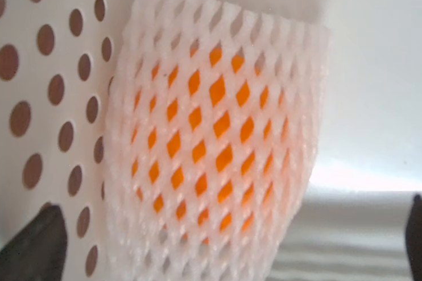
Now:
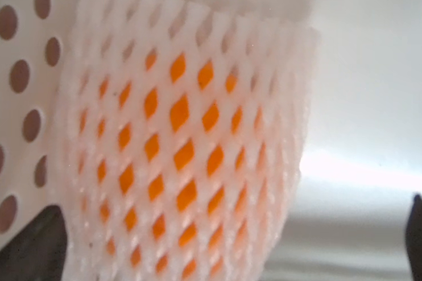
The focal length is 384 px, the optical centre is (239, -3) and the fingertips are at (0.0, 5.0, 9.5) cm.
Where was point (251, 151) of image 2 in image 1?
[276, 123]
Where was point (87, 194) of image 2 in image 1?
[137, 159]
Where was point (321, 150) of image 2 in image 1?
[335, 139]
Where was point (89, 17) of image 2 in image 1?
[143, 17]
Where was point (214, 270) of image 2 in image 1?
[246, 224]
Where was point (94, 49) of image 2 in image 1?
[151, 43]
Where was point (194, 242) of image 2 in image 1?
[230, 198]
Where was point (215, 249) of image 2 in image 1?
[247, 204]
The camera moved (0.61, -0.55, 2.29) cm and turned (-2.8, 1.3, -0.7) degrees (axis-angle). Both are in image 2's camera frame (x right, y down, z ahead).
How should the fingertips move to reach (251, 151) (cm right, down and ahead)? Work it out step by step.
Match in image 1: (276, 123)
Lens distortion: small
Corrected for the turn = (276, 123) rotated by (2.8, -1.3, 0.7) degrees = (265, 103)
Parallax in y = 103 - 151 = -48 px
Pixels from centre = 103 - (-3) = 106 px
Depth = (focal length * move down - pixels from centre * move ahead) / parallax = (384 * (-0.55) - 106 * 2.29) / (-48) = (-211.2 - 242.74) / (-48) = -453.94 / (-48) = 9.5 cm
Right of the camera ≈ 0.3 cm
Down from the camera ≈ 3.5 cm
From the fingertips = (right, down, depth) - fingertips = (0.3, 3.5, 9.5) - (0.0, 5.0, 9.5) = (0.3, -1.5, 0.0) cm
Between the fingers? maybe
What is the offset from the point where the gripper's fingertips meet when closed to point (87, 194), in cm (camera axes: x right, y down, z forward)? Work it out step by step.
Match in image 1: (137, 159)
Lens distortion: small
Corrected for the turn = (137, 159) rotated by (2.8, -1.3, 0.7) degrees = (128, 137)
Parallax in y = 137 - 194 = -57 px
Pixels from centre = 137 - (-3) = 140 px
Depth = (focal length * move down - pixels from centre * move ahead) / parallax = (384 * (-0.55) - 140 * 2.29) / (-57) = (-211.2 - 320.6) / (-57) = -531.8 / (-57) = 9.3 cm
Right of the camera ≈ -3.7 cm
Down from the camera ≈ 4.5 cm
From the fingertips = (right, down, depth) - fingertips = (-3.7, 4.5, 9.3) - (0.0, 5.0, 9.5) = (-3.7, -0.5, -0.2) cm
Between the fingers? maybe
